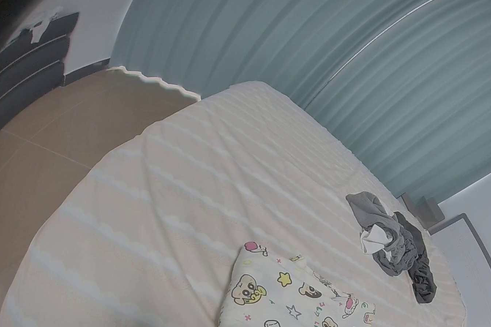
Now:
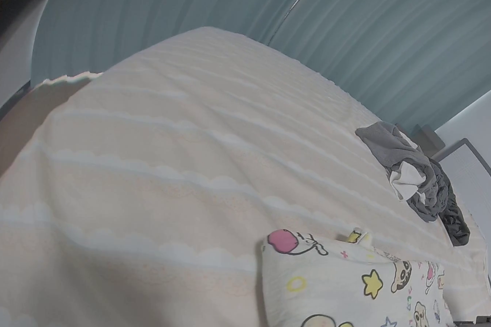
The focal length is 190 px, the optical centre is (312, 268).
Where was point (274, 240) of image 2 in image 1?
[246, 245]
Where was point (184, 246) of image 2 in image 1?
[207, 236]
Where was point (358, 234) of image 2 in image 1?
[298, 257]
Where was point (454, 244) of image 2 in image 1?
[419, 301]
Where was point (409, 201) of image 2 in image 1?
[374, 255]
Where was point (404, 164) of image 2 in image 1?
[375, 226]
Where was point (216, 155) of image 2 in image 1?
[235, 198]
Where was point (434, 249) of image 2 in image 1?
[388, 296]
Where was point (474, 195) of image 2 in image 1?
[463, 266]
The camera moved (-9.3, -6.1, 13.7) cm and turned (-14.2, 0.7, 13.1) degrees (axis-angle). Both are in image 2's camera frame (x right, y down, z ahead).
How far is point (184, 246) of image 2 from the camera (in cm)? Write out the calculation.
In image 1: (207, 236)
Lens distortion: too large to triangulate
Estimated depth ≈ 12.2 cm
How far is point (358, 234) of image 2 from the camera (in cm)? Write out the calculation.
In image 1: (298, 257)
Lens distortion: small
Without the rotation = (298, 257) rotated by (14.2, -0.7, -13.1) degrees = (287, 212)
Disparity in x = 287 - 358 = -71 px
Pixels from centre = 287 - 312 = -25 px
Depth = (focal length · move right - pixels from centre · move ahead) / disparity = (190 · (-9.3) - (-25) · 13.7) / (-71) = (-1767 - (-342.5)) / (-71) = -1424.5 / (-71) = 20.1 cm
